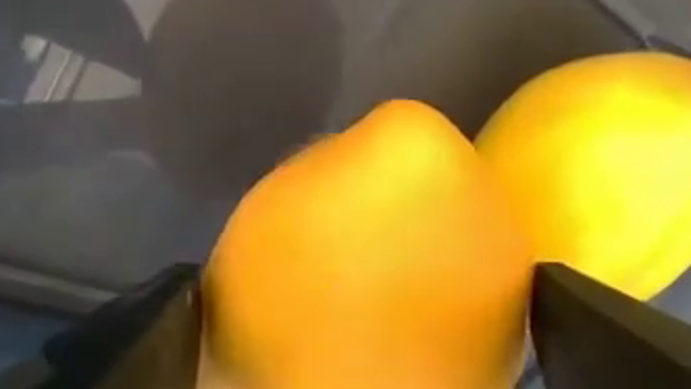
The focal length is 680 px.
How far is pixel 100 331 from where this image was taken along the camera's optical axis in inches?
3.02

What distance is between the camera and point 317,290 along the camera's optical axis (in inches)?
3.70

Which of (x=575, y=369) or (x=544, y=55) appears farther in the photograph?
(x=544, y=55)

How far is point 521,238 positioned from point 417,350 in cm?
2.7

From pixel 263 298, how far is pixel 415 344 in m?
0.02

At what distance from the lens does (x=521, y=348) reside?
0.11 meters

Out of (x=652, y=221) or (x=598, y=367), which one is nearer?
(x=598, y=367)

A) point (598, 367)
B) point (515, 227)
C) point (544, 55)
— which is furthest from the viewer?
point (544, 55)

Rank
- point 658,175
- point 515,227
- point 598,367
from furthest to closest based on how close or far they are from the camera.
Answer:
point 658,175
point 515,227
point 598,367

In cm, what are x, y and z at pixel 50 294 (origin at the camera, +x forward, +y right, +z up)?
(15.8, -7.0, -2.4)

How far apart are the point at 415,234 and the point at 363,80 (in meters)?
0.07

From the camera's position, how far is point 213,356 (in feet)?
0.33

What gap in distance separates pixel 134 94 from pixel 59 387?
0.09m

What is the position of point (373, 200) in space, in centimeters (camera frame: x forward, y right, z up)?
(9.7, 0.4, -0.1)

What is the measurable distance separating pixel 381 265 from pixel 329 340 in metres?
0.01

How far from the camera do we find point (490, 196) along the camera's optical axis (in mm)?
106

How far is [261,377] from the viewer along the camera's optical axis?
0.313ft

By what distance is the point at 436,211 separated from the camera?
3.85 inches

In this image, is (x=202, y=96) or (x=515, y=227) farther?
(x=202, y=96)

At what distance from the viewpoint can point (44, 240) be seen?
0.491 ft

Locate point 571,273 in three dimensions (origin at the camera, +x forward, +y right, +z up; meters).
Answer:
(0.102, 0.033, -0.012)

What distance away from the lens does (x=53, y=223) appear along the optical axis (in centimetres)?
14.8

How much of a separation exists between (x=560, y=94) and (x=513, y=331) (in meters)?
0.06
